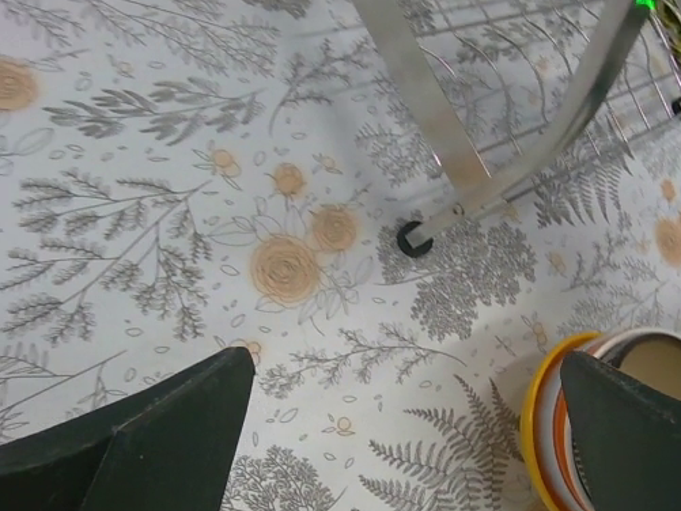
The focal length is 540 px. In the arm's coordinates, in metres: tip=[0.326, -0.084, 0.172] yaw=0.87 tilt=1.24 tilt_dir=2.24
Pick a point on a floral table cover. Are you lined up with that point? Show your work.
Floral table cover: pixel (201, 193)
Spot straight below the gripper: (261, 409)
Error right in the image ~ -0.044 m
Error up in the image ~ 0.112 m
Image right, in the arm's axes = (cos(yaw), sin(yaw)) = (cos(0.87), sin(0.87)) = (0.645, 0.764)
Image up, in the arm's axes = (-sin(yaw), cos(yaw)) = (-0.764, 0.645)
Move = error right * image right + error up * image up = -0.044 * (0.645, 0.764) + 0.112 * (-0.764, 0.645) = (-0.114, 0.039) m
Target = tip + move = (0.326, -0.084) + (-0.114, 0.039) = (0.212, -0.045) m
Distance to move = sqrt((-0.114)**2 + 0.039**2) = 0.120 m
Lined up (within 0.02 m)? 0.120 >= 0.02, so no
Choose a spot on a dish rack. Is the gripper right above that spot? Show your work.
Dish rack: pixel (552, 48)
Spot straight below the gripper: (261, 409)
Error right in the image ~ 0.223 m
Error up in the image ~ 0.325 m
Image right, in the arm's axes = (cos(yaw), sin(yaw)) = (cos(0.87), sin(0.87)) = (0.645, 0.764)
Image up, in the arm's axes = (-sin(yaw), cos(yaw)) = (-0.764, 0.645)
Move = error right * image right + error up * image up = 0.223 * (0.645, 0.764) + 0.325 * (-0.764, 0.645) = (-0.104, 0.380) m
Target = tip + move = (0.326, -0.084) + (-0.104, 0.380) = (0.222, 0.296) m
Distance to move = sqrt((-0.104)**2 + 0.380**2) = 0.394 m
Lined up (within 0.02 m)? 0.394 >= 0.02, so no
